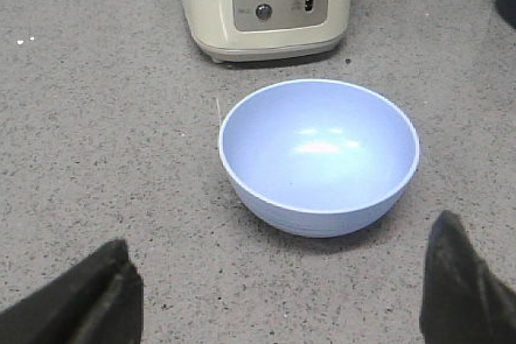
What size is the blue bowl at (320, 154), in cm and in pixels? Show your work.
Actual size ~ 12.7 cm
Edge pixels: (221, 158), (418, 158)
Size in the image = 418 - 221 = 197 px
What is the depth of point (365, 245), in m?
0.385
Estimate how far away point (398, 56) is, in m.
0.552
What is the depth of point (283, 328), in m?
0.337
